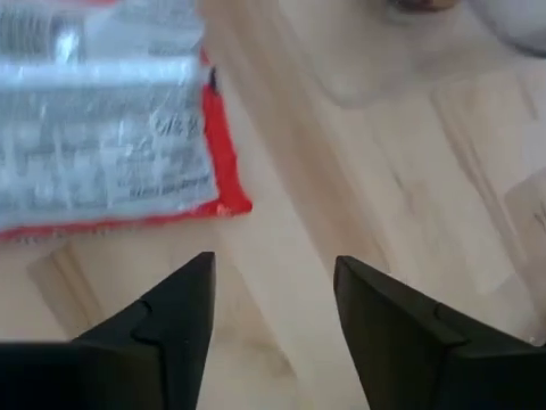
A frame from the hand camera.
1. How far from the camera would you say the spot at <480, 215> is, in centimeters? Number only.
25.0
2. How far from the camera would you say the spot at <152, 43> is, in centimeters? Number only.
14.5
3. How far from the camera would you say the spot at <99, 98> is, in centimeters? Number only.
13.3
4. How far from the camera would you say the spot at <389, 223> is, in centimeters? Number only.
22.7
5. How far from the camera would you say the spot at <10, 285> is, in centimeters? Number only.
15.8
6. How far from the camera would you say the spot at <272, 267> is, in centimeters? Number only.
20.1
